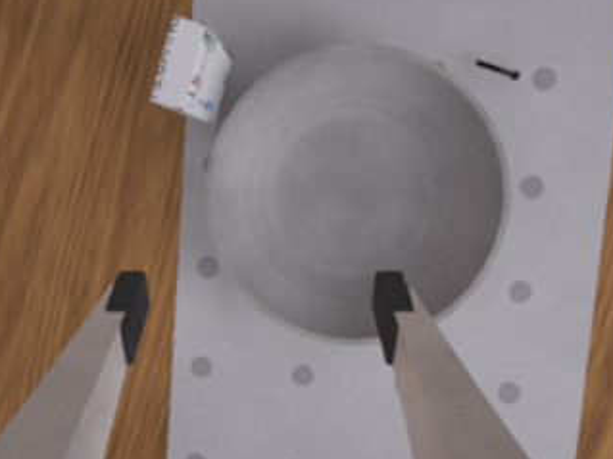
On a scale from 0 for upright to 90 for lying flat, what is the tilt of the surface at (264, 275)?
Approximately 44°.
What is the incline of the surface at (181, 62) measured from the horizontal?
Approximately 0°.
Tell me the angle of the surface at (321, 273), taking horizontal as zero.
Approximately 25°.
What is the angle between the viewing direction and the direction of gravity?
Approximately 8°.
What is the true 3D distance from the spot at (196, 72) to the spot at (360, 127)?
Approximately 10.0cm.
